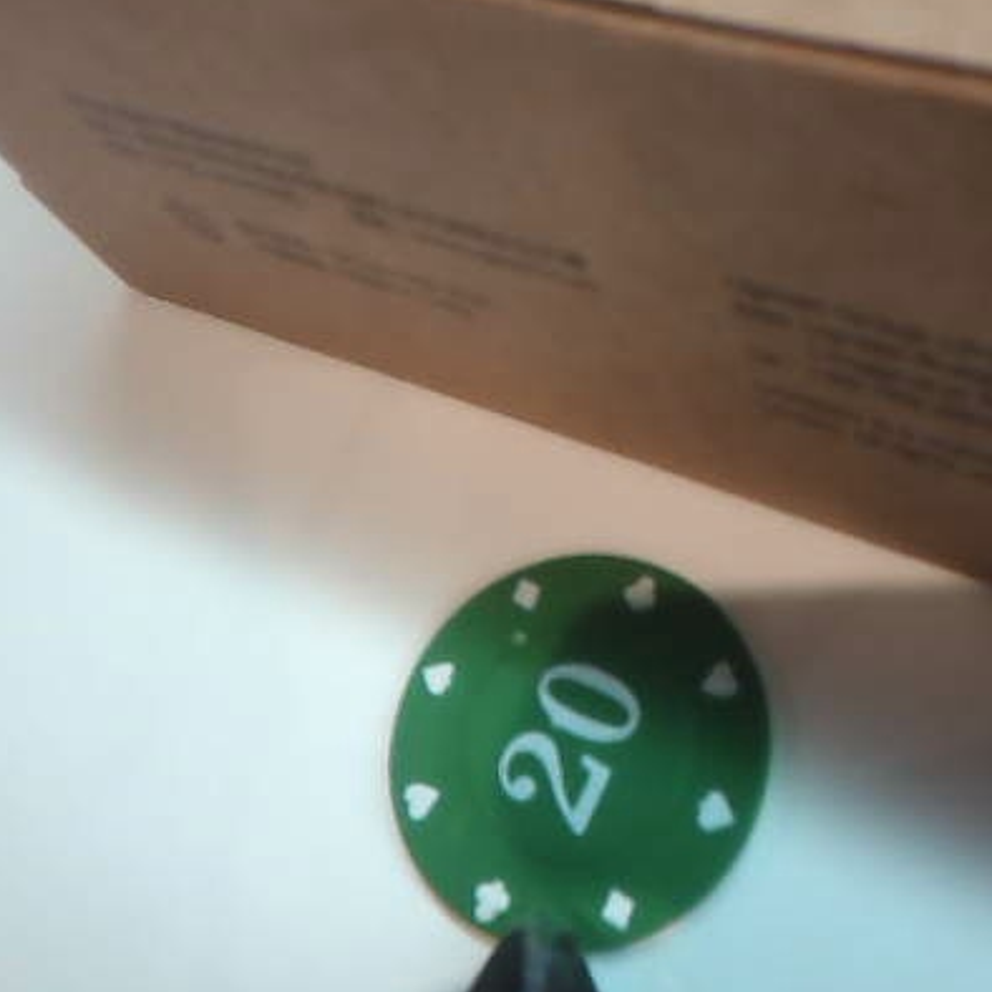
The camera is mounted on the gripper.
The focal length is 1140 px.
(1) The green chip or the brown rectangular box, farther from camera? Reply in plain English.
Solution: It would be the green chip.
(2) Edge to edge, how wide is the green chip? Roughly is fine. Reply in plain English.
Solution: 0.04 m
